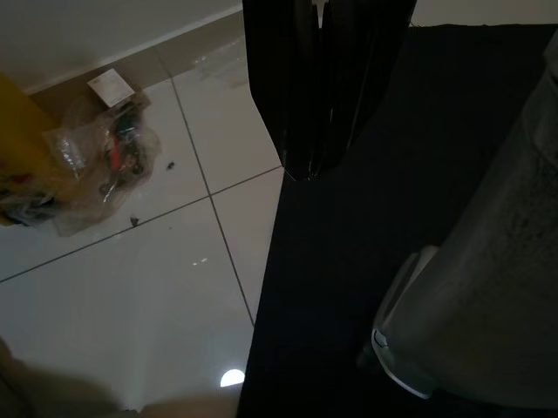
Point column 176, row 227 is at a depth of 69.9 centimetres.
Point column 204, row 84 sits 84.3 centimetres from the camera.
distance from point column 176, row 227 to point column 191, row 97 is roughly 33.8 centimetres
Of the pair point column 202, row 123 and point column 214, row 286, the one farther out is point column 202, row 123.
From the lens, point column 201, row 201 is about 71.2 centimetres away.
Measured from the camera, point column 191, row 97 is 82.9 centimetres away.
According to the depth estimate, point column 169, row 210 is 71.5 centimetres from the camera.
